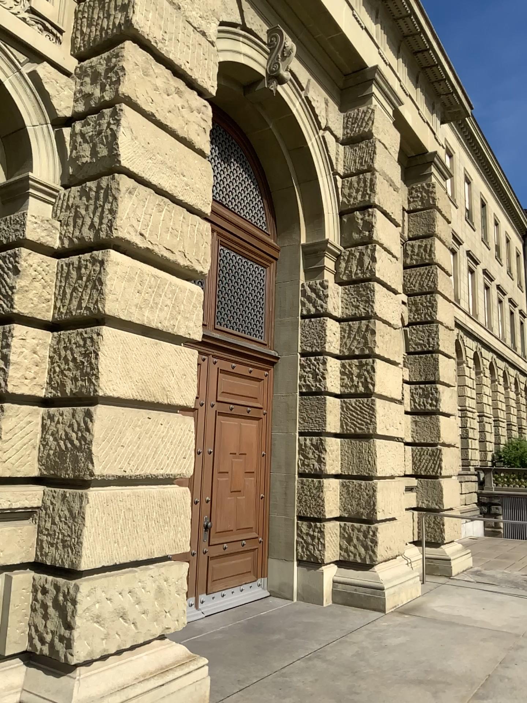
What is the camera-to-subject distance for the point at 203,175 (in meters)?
4.61

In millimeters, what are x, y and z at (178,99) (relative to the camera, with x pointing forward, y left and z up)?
(4457, 640, 1866)

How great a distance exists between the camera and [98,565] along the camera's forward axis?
11.5 ft

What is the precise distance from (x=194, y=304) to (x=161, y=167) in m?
1.01

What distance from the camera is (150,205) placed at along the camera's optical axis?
159 inches

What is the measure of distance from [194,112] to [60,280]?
1.77 metres

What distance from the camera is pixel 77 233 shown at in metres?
3.97

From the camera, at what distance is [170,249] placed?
4.15 metres

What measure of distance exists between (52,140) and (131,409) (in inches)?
77.8

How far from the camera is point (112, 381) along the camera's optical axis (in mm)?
3736

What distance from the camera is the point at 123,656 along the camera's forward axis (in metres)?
3.56

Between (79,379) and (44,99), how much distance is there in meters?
2.00

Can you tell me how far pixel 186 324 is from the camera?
4281 mm

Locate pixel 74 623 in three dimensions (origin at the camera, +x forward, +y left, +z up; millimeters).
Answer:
(3340, 1075, -1595)

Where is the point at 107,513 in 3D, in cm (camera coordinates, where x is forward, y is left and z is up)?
(361, 96, -105)

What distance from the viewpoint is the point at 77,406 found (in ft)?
12.2

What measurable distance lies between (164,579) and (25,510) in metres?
1.01
